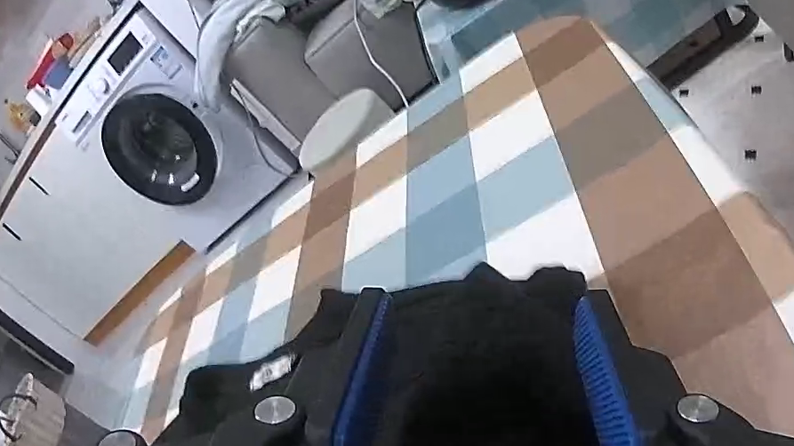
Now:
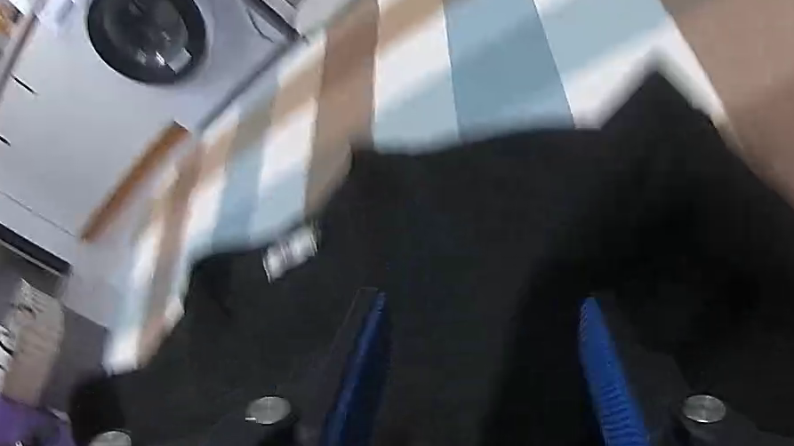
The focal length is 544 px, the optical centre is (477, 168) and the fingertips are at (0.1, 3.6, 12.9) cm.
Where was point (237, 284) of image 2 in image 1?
[227, 388]
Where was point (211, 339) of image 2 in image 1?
[204, 424]
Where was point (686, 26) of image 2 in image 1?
[586, 197]
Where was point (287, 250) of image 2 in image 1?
[268, 368]
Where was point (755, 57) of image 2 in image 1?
[636, 223]
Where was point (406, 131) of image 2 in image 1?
[367, 280]
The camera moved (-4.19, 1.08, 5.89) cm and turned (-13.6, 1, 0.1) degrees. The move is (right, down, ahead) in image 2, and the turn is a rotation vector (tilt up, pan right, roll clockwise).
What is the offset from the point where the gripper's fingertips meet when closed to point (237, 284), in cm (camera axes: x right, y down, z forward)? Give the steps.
Match in image 1: (227, 388)
Lens distortion: too large to triangulate
Depth: about 32.3 cm
Right of the camera: about -15.6 cm
Down from the camera: about 7.5 cm
Offset = (right, down, depth) - fingertips = (-15.6, 7.5, 32.3) - (0.1, 3.6, 12.9) = (-15.7, 3.9, 19.4) cm
Between the fingers? no
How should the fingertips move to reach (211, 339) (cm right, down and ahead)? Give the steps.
Match in image 1: (204, 424)
Lens distortion: too large to triangulate
Depth: about 30.3 cm
Right of the camera: about -16.9 cm
Down from the camera: about 10.9 cm
Offset = (right, down, depth) - fingertips = (-16.9, 10.9, 30.3) - (0.1, 3.6, 12.9) = (-17.0, 7.3, 17.4) cm
Between the fingers? no
